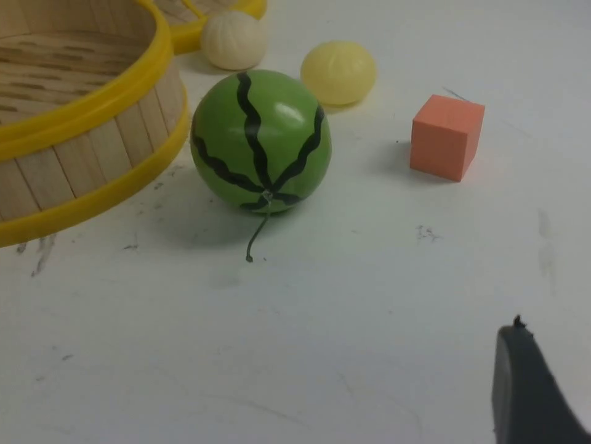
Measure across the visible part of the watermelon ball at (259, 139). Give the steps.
Actual span: about 7.5 cm
Edges: (225, 77), (296, 204)
Span in the image = sqrt((296 - 225)^2 + (204 - 77)^2) = 145 px
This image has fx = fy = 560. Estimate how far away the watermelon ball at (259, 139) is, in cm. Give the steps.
Distance from the camera = focal length * actual span / span in the image = 560 * 7.5 / 145 = 29.0 cm
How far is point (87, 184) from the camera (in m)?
0.313
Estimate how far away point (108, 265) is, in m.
0.298
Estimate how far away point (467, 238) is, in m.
0.311
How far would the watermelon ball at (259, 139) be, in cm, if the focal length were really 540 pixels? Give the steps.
Distance from the camera = focal length * actual span / span in the image = 540 * 7.5 / 145 = 27.9 cm
